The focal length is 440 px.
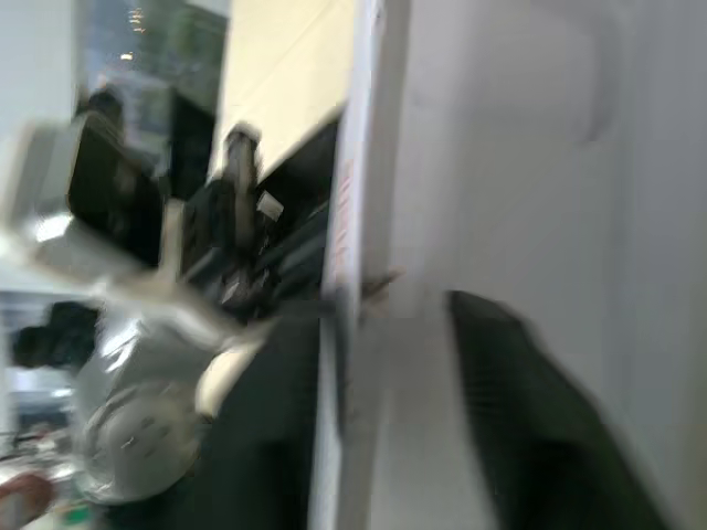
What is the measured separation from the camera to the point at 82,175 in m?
0.12

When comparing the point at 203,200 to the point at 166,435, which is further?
the point at 166,435

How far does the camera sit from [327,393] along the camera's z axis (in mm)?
80

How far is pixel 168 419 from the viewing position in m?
0.24

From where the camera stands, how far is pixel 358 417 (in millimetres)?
83

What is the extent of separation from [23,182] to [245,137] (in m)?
0.07

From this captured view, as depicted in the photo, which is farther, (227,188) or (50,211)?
(227,188)

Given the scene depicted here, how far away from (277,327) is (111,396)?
0.610 feet

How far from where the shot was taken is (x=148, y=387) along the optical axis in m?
0.23

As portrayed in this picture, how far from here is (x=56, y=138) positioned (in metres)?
0.12

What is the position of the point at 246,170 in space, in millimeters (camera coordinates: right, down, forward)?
(-37, -35, 160)

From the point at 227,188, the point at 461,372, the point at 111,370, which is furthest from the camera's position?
the point at 111,370

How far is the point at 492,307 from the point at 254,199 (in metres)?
0.10

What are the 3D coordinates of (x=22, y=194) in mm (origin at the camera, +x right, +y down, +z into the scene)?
(-86, -18, 114)

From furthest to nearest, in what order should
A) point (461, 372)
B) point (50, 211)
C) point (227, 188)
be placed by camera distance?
point (227, 188) > point (50, 211) > point (461, 372)

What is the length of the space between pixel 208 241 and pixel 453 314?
0.320 ft

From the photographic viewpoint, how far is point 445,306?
8.7cm

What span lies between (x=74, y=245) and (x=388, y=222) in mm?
89

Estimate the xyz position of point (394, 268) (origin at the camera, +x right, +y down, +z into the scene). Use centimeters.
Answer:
(1.0, 0.1, 9.6)

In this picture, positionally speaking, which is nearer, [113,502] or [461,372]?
[461,372]

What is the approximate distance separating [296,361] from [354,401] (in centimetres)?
1.8

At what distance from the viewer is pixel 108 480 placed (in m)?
0.23

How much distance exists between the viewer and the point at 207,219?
5.99 inches
